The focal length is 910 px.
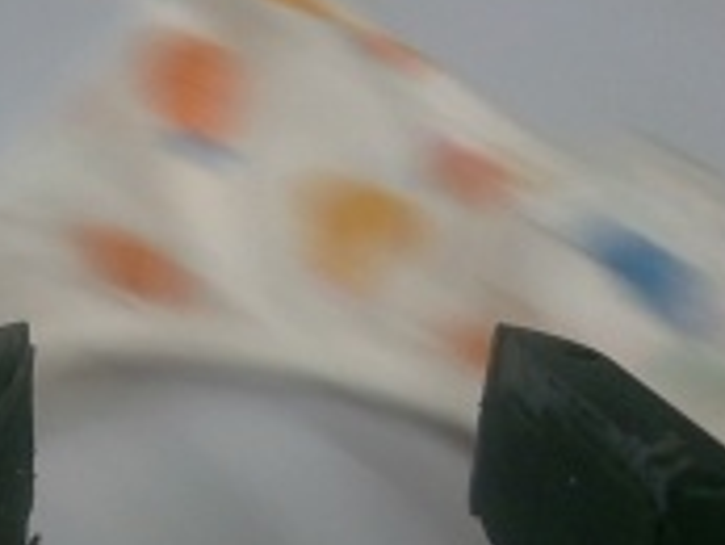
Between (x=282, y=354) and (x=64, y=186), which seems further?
(x=64, y=186)

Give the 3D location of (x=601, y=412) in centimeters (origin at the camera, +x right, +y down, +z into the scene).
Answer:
(2.1, 1.3, 8.6)

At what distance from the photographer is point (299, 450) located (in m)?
0.207

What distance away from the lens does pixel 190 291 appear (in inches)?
9.06

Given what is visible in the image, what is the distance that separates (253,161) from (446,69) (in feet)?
0.248

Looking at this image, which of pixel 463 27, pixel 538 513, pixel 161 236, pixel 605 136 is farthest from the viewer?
pixel 463 27

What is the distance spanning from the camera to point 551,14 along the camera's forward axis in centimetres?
31.7

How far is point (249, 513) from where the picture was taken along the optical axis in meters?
0.197

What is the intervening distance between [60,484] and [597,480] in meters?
0.146

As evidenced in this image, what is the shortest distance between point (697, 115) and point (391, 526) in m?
0.161

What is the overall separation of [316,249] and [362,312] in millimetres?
22

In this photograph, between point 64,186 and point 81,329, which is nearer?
point 81,329

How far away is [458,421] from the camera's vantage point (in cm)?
21.4

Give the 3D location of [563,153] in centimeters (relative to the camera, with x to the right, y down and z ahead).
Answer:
(5.4, -3.3, 27.7)

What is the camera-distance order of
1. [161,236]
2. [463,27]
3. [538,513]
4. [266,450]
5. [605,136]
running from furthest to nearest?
[463,27]
[605,136]
[161,236]
[266,450]
[538,513]

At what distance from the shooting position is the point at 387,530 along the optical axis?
0.199 meters

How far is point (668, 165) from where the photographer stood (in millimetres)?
277

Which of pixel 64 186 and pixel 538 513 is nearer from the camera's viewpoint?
pixel 538 513

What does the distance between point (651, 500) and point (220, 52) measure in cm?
24.7

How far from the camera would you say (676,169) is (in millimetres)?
276

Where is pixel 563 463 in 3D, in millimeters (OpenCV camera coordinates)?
(18, 18, 90)

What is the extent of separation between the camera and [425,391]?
21.1cm

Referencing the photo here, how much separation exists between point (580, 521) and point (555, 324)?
154 millimetres
